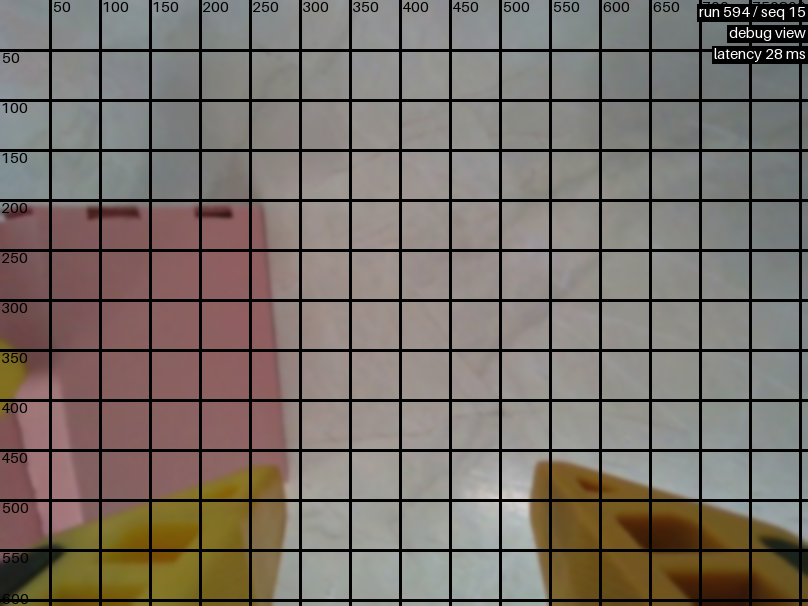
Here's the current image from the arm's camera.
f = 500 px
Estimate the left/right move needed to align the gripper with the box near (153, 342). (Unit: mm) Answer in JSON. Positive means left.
{"left_mm": 108}
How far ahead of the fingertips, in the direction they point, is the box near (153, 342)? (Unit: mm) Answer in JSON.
{"answer_mm": 115}
